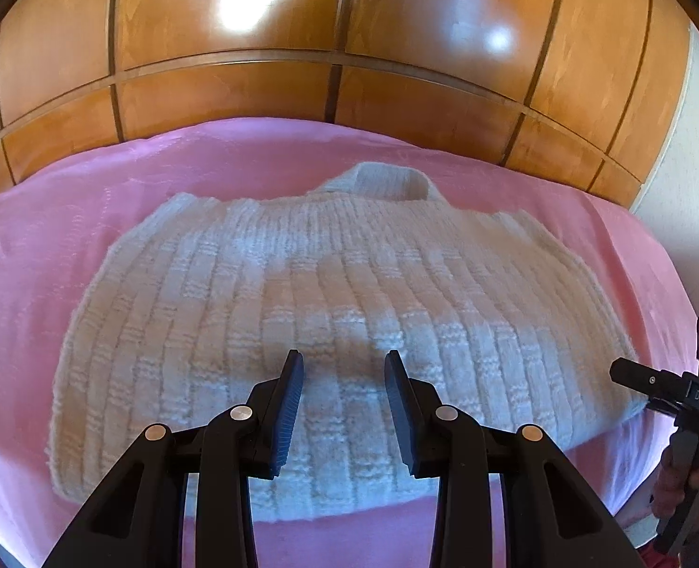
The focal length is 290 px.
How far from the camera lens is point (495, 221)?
0.793 feet

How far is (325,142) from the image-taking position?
1.256 feet

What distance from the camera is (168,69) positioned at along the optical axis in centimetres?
28.9

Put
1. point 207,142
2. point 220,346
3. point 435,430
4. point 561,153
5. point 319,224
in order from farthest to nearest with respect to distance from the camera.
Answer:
point 561,153 → point 207,142 → point 319,224 → point 220,346 → point 435,430

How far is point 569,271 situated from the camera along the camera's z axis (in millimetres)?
199

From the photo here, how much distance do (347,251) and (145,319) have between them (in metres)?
0.13

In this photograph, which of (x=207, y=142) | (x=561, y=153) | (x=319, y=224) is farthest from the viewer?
(x=561, y=153)

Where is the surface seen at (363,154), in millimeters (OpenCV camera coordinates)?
(19, -180, 372)

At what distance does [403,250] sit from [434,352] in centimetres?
7.8

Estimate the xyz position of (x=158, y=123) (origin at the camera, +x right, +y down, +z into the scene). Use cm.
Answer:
(-32.3, -27.5, 35.4)

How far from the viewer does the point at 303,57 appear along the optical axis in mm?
335

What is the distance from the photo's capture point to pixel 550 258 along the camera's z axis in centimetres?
21.1

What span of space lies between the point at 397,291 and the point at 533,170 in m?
0.61

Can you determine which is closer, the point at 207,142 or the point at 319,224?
the point at 319,224

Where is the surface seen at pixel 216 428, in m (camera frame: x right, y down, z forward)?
(-0.037, 0.041, 0.068)

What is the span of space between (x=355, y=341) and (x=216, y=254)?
10.7 cm

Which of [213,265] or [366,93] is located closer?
[213,265]

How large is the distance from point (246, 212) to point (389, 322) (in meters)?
0.14

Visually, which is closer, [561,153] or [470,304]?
[470,304]

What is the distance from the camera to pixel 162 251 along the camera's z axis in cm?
16.8

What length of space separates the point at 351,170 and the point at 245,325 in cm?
17.8

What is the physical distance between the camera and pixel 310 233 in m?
0.19

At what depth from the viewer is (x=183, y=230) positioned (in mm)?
185
